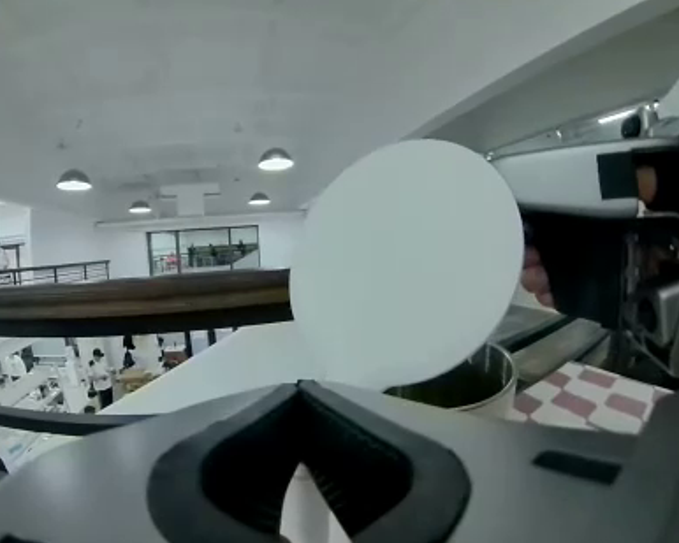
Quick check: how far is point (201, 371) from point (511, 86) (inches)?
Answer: 120.5in.
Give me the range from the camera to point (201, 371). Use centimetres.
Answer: 158.2cm.
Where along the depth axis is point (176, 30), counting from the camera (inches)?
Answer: 72.8in.
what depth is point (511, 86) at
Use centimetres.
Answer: 163.2cm.
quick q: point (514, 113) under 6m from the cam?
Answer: Yes.
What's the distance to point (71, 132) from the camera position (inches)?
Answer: 101.9in.
